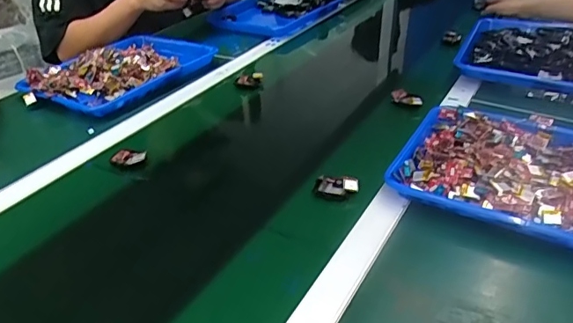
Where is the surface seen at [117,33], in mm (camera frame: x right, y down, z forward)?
(-377, -285, 1092)

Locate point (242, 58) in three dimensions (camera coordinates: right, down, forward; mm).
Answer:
(-90, -211, 1003)

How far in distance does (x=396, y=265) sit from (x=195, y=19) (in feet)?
2.756

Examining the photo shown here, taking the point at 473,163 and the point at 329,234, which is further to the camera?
the point at 329,234

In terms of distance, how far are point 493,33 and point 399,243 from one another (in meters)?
0.690

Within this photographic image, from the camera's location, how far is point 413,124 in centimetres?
86.4

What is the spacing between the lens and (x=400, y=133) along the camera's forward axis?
34.65 inches

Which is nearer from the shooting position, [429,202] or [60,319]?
[429,202]

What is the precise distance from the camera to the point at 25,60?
216.2 cm

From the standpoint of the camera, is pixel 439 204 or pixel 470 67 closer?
pixel 439 204

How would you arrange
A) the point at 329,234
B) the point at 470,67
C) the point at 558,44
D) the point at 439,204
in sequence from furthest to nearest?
the point at 558,44
the point at 470,67
the point at 329,234
the point at 439,204

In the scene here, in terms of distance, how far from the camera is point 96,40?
3.587ft

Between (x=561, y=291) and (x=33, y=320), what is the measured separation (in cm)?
104.7

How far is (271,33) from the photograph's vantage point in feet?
3.758

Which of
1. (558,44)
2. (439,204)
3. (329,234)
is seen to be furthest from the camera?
(558,44)

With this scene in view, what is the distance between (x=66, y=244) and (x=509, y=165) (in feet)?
3.080

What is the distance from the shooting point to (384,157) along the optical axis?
3.055ft

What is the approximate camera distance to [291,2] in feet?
4.249

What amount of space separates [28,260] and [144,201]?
0.900 feet

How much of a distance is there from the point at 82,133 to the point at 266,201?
2.938ft

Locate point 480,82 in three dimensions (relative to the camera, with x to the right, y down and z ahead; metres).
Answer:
(0.334, -0.136, 0.846)

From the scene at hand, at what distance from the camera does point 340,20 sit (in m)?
1.386

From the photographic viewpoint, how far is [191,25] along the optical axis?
1.158m
